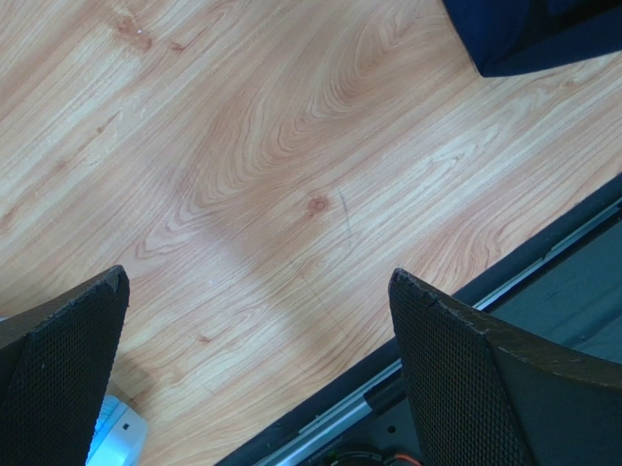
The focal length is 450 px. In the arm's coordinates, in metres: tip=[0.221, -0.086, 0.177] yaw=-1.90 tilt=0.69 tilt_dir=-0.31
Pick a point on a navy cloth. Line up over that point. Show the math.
Navy cloth: at (541, 17)
Going straight down, the gripper lands at: (263, 203)
Gap right in the picture ≈ 0.179 m
Gap up in the picture ≈ 0.126 m
Picture right, in the arm's axes = (cos(yaw), sin(yaw)) = (cos(-1.90), sin(-1.90)) = (-0.323, -0.946)
Picture up, in the arm's axes = (-sin(yaw), cos(yaw)) = (0.946, -0.323)
Move = gap right · picture right + gap up · picture up = 0.179 · (-0.323, -0.946) + 0.126 · (0.946, -0.323) = (0.061, -0.210) m
Goal = tip + move = (0.221, -0.086) + (0.061, -0.210) = (0.282, -0.296) m
Length of the move = √(0.061² + (-0.210)²) = 0.219 m
Lined up before the move (within 0.02 m)? 0.219 ≥ 0.02, so no
